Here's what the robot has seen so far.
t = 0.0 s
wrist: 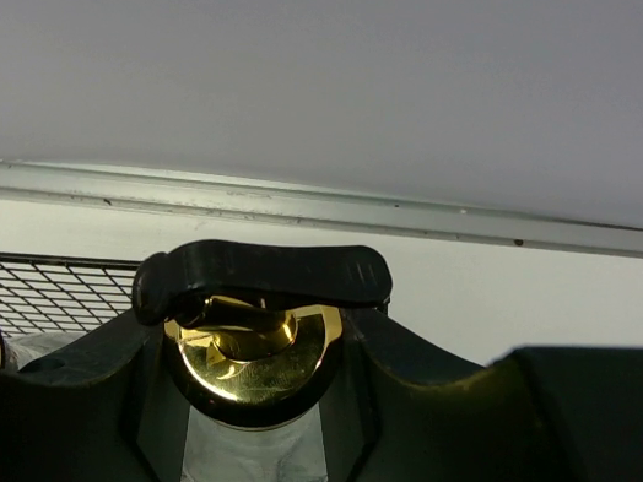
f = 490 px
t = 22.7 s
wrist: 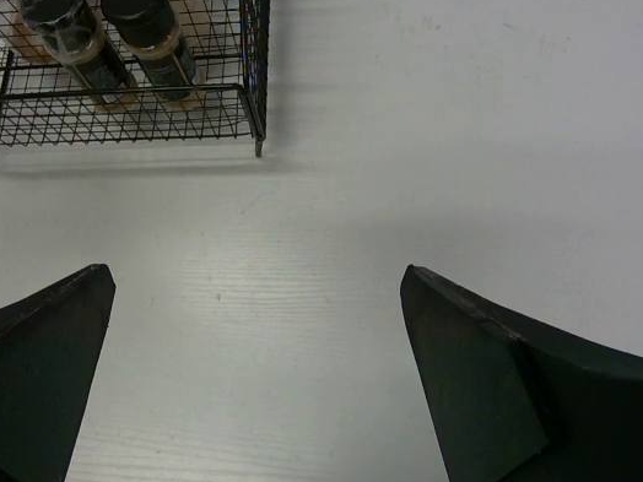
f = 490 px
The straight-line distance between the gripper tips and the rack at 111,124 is 31.0 centimetres.
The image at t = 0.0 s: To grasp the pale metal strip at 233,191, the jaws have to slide left.
